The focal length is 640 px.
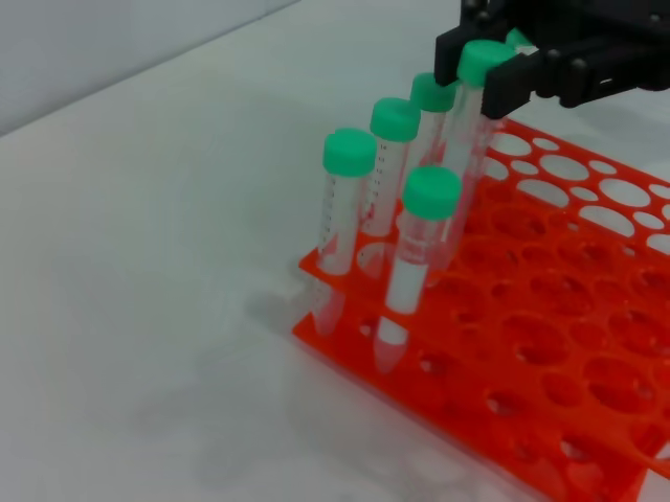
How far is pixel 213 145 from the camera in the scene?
0.443 meters

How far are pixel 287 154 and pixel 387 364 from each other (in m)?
0.203

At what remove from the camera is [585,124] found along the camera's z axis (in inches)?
21.07

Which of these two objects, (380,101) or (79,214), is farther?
(79,214)

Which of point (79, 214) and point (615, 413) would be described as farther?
point (79, 214)

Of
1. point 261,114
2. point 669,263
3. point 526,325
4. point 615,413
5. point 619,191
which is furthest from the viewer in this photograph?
point 261,114

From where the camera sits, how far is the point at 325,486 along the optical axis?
0.264m

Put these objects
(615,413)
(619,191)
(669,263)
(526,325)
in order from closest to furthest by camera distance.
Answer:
(615,413) < (526,325) < (669,263) < (619,191)

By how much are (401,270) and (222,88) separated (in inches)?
12.08

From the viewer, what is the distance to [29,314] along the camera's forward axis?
0.314 meters

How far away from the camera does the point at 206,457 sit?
0.267m

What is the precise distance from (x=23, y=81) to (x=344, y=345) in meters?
0.296

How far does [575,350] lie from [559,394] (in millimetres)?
22

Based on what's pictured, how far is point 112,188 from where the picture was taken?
39.4cm

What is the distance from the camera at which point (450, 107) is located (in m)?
0.295

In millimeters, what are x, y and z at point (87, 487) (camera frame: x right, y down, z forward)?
(-94, 92, 252)

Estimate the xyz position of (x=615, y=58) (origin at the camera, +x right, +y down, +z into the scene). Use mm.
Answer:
(104, -71, 234)

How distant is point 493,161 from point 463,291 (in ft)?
0.423

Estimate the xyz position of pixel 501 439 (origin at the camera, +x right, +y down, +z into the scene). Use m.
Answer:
(0.076, 0.081, 0.280)

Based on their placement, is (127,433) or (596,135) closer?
(127,433)

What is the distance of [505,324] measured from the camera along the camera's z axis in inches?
10.89

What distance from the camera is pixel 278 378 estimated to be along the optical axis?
0.302 meters

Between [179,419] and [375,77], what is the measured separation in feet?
1.211
